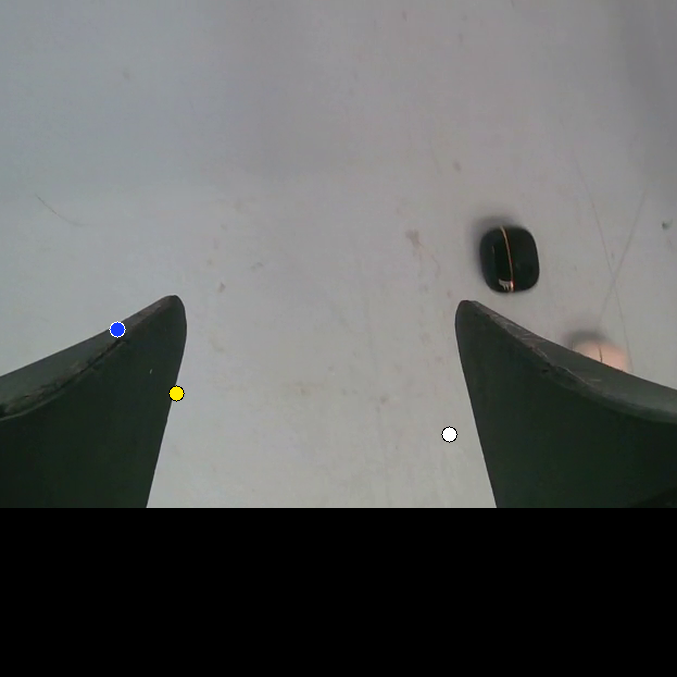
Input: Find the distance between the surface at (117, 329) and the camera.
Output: 4.6 in
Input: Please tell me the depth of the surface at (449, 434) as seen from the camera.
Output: 14.1 in
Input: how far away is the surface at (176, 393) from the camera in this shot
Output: 12.7 in
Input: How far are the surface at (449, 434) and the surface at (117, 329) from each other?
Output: 11.9 in
